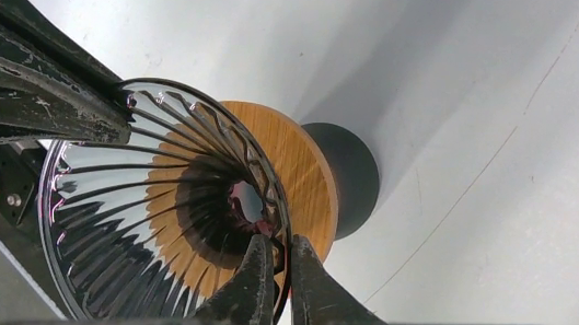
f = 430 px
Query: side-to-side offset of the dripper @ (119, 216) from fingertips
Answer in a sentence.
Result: Taken left-right from the claw, the dripper @ (119, 216) is located 73 millimetres left.
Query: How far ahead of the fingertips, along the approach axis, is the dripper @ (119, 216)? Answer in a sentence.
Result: In the pointing direction, the distance still to close between the jaws and the dripper @ (119, 216) is 31 millimetres.
